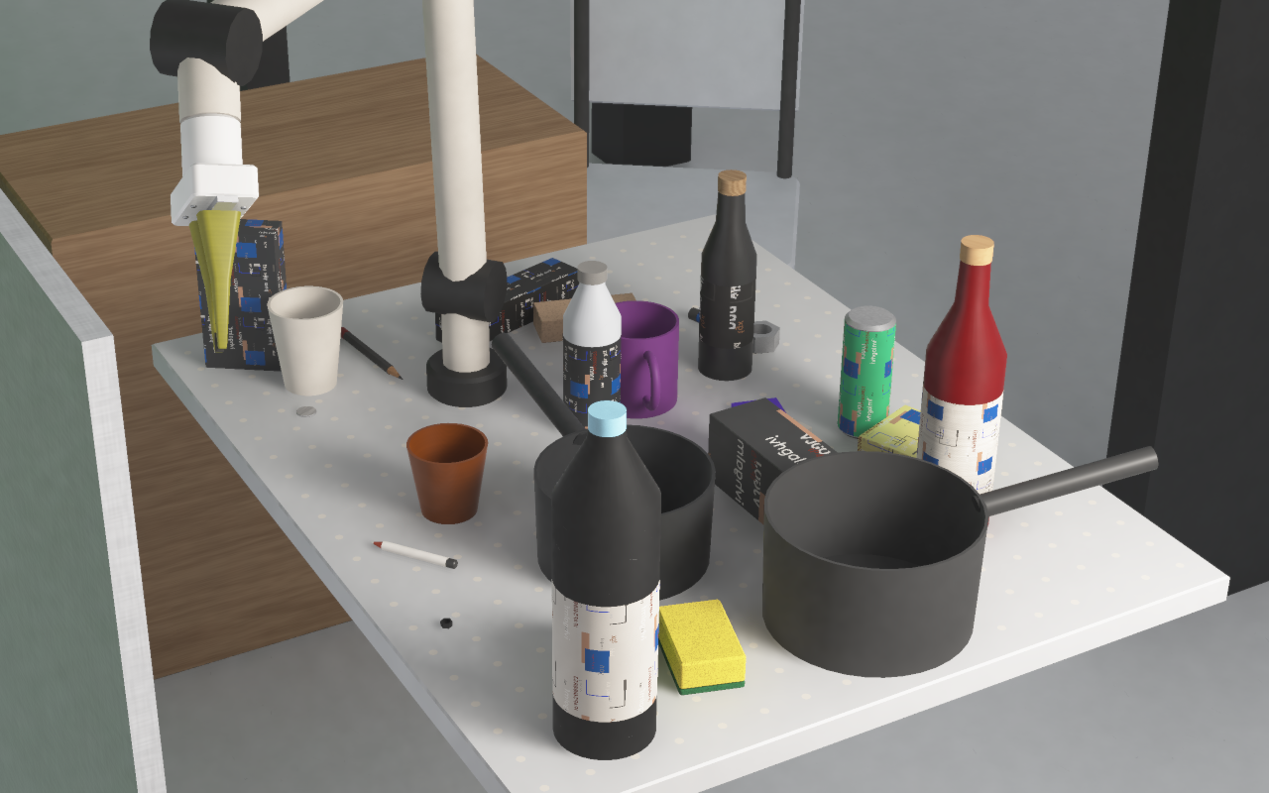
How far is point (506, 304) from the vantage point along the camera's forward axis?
2.47 metres

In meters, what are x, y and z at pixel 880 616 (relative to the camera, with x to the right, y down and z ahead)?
(0.213, 0.190, 1.897)

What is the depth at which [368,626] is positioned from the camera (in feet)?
6.59

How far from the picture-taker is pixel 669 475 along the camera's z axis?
213.1 centimetres

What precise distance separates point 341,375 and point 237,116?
60.2 centimetres

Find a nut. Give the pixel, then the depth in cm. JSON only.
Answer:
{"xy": [765, 337], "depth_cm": 244.6}

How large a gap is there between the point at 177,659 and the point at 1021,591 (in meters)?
1.80

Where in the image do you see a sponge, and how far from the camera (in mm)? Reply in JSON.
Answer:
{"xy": [701, 647], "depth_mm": 1909}

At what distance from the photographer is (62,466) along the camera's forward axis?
4.892 feet

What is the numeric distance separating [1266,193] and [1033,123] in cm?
226.6

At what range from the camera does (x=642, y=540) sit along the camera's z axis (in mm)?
1733

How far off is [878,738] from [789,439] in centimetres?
133.4

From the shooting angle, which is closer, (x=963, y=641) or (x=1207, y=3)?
(x=963, y=641)

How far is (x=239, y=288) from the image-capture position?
7.733ft

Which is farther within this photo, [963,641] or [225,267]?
[963,641]

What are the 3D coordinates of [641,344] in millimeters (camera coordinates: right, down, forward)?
(8, -54, 2280)

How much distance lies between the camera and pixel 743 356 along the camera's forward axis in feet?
7.84

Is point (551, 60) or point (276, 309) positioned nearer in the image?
point (276, 309)

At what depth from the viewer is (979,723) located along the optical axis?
340.1cm
